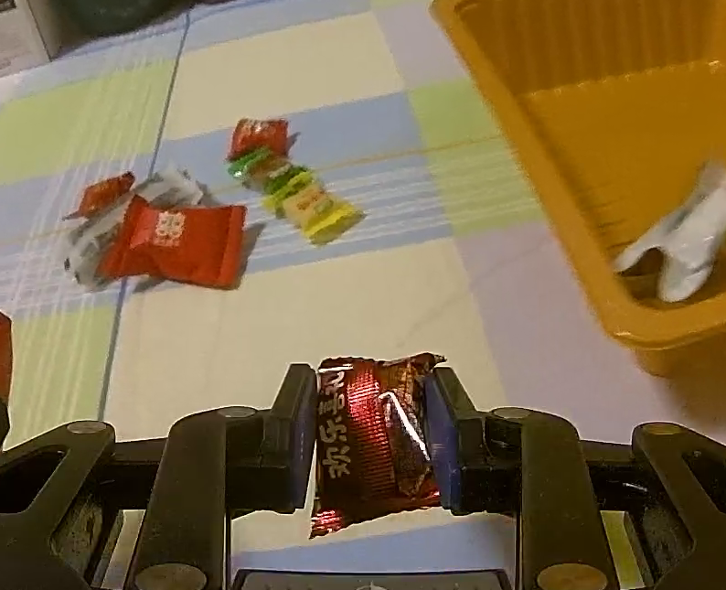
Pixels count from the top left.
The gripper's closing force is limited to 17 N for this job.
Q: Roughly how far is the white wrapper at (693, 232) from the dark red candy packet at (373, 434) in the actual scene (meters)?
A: roughly 0.192 m
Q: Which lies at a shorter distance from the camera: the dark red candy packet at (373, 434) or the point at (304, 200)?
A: The dark red candy packet is closer to the camera.
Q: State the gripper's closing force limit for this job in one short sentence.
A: The gripper's closing force is limited to 17 N.
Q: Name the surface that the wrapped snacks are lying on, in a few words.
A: A table with a checked tablecloth
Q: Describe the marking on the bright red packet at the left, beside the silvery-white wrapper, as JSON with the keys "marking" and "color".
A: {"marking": "flower-like emblem", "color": "white"}
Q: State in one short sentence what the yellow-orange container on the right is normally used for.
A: It is normally used for holding or storing small items.
